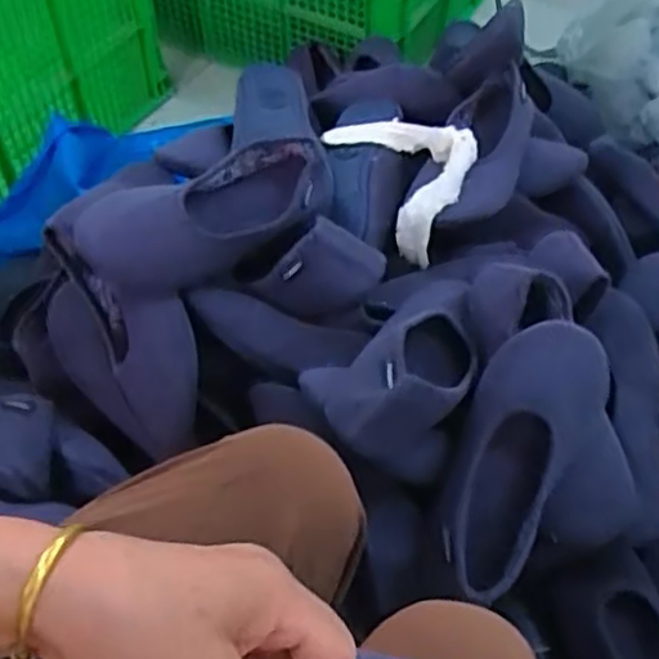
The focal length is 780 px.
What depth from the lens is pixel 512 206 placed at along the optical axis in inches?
32.36

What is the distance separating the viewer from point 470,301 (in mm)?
718

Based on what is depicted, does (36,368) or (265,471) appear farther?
(36,368)

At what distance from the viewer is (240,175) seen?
76.6 centimetres

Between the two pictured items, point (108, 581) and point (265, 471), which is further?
point (265, 471)

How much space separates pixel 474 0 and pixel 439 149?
0.822 meters

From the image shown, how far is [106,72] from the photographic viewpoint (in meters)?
1.272

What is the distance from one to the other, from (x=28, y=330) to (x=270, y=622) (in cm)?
53.0

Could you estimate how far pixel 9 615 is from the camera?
27.1 centimetres

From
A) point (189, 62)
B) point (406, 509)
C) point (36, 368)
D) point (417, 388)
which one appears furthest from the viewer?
point (189, 62)

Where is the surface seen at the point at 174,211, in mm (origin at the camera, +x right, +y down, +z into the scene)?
(-131, -100, 673)

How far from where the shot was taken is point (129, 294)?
2.253 ft

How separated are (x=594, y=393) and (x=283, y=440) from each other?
297 mm

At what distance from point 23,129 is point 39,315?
53.3 centimetres

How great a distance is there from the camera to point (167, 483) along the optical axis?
1.508 ft

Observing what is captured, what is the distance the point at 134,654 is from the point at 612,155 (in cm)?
95.2

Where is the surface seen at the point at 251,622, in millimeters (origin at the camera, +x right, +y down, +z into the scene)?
(-28, 106, 280)

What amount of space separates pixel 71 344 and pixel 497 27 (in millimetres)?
530

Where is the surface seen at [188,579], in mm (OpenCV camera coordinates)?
(-51, 91, 283)

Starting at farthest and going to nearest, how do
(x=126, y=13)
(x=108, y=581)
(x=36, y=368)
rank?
(x=126, y=13), (x=36, y=368), (x=108, y=581)

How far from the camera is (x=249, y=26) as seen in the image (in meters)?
1.400

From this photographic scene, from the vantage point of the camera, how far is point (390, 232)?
2.669 ft

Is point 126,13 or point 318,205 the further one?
point 126,13
